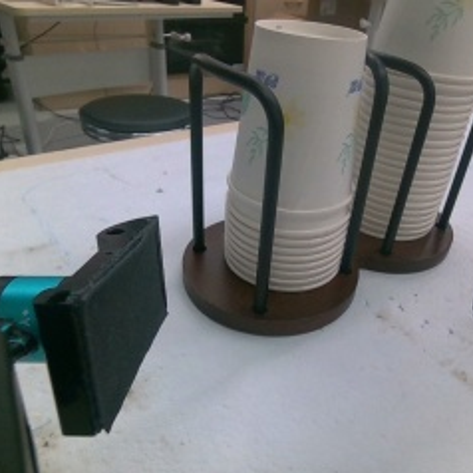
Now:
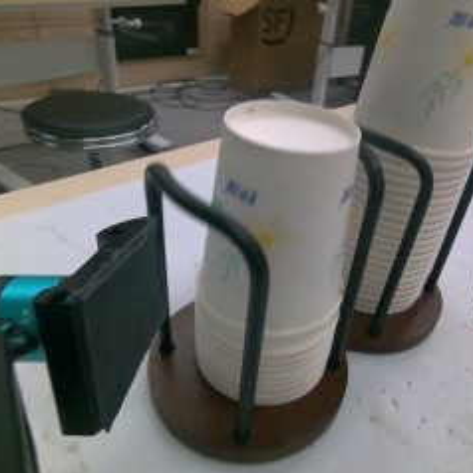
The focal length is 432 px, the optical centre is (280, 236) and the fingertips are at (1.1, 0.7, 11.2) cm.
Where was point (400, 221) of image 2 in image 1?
[406, 142]
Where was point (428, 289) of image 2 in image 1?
[440, 226]
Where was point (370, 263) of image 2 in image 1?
[376, 184]
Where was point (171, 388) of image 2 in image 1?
[201, 275]
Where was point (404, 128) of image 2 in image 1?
[413, 52]
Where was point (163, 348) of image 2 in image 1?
[196, 248]
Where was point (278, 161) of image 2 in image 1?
[296, 45]
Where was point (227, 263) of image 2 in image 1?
[253, 146]
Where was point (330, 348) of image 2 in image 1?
[343, 247]
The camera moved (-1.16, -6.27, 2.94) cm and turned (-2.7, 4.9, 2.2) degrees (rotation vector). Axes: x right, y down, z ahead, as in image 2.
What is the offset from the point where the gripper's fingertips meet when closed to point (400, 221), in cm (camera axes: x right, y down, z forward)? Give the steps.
In image 1: (406, 142)
Lens distortion: small
With the camera's turn undone = (406, 142) rotated by (2.7, -4.9, -2.2) degrees = (364, 119)
Shift in y = 119 − 221 = -102 px
Pixels from centre = 119 − 236 = -117 px
Depth = (focal length × move down − pixels from centre × move ahead) / shift = (432 × (-6.27) − (-117) × 2.94) / (-102) = (-2708.64 − (-343.98)) / (-102) = -2364.66 / (-102) = 23.2 cm
Right of the camera = (x − centre x) × depth / focal length = (400 − 280) × 23.2 / 432 = 6.4 cm
Down from the camera = (y − centre y) × depth / focal length = (221 − 236) × 23.2 / 432 = -0.8 cm
Offset = (right, down, depth) − fingertips = (6.4, -0.8, 23.2) − (1.1, 0.7, 11.2) = (5.3, -1.5, 12.0) cm
Between the fingers? no
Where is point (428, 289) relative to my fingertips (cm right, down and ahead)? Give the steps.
In image 1: (440, 226)
Lens distortion: small
With the camera's turn undone = (440, 226) rotated by (2.7, -4.9, -2.2) degrees = (399, 201)
Shift in y = 201 − 289 = -88 px
Pixels from centre = 201 − 236 = -35 px
Depth = (focal length × move down − pixels from centre × move ahead) / shift = (432 × (-6.27) − (-35) × 2.94) / (-88) = (-2708.64 − (-102.9)) / (-88) = -2605.74 / (-88) = 29.6 cm
Right of the camera = (x − centre x) × depth / focal length = (428 − 280) × 29.6 / 432 = 10.1 cm
Down from the camera = (y − centre y) × depth / focal length = (289 − 236) × 29.6 / 432 = 3.6 cm
Offset = (right, down, depth) − fingertips = (10.1, 3.6, 29.6) − (1.1, 0.7, 11.2) = (9.0, 2.9, 18.4) cm
Between the fingers? no
